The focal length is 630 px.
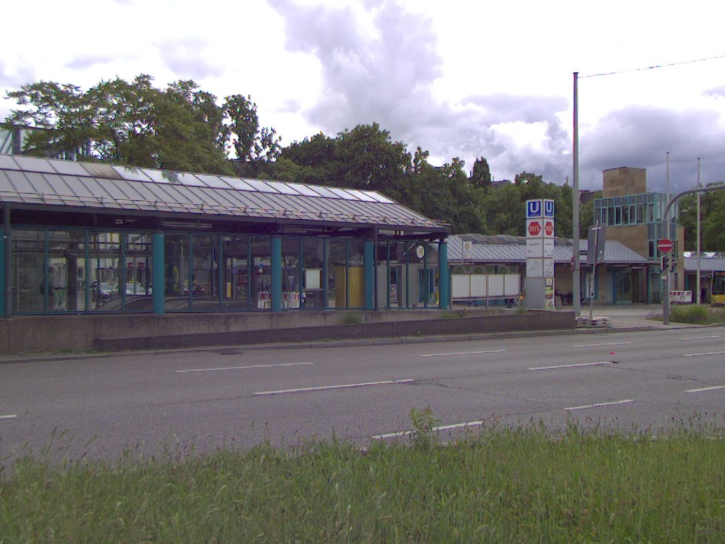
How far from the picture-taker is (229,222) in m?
19.1

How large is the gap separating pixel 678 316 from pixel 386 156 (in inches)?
1267

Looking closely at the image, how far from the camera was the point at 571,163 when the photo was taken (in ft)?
96.6

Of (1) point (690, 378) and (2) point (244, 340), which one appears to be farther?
(2) point (244, 340)

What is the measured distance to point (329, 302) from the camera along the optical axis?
18926 mm

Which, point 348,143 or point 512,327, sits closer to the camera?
point 512,327

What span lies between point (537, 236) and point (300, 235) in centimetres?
1086

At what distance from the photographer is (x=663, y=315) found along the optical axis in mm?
31746

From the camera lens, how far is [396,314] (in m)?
20.5

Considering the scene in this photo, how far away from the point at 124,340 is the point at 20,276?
85.5 ft

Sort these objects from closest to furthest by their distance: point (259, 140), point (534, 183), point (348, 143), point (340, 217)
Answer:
point (340, 217) → point (348, 143) → point (259, 140) → point (534, 183)

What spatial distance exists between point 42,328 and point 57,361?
7.25 feet

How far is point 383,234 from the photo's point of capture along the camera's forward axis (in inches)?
942

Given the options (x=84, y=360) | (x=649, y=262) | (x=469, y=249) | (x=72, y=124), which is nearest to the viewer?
(x=84, y=360)

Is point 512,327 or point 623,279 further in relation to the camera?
point 623,279

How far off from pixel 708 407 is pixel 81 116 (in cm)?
2484

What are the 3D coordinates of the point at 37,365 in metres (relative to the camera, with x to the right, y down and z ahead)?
(-5.80, 1.60, 10.67)

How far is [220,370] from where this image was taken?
33.7 feet

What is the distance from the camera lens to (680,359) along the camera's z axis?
44.6 ft

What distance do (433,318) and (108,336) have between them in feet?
32.9

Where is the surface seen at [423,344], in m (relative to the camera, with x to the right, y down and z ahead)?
(1.51, 1.78, 16.23)

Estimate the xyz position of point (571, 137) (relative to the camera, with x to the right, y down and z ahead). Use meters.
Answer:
(9.42, -5.87, 29.43)

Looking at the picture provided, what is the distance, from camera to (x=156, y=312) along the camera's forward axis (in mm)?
14693
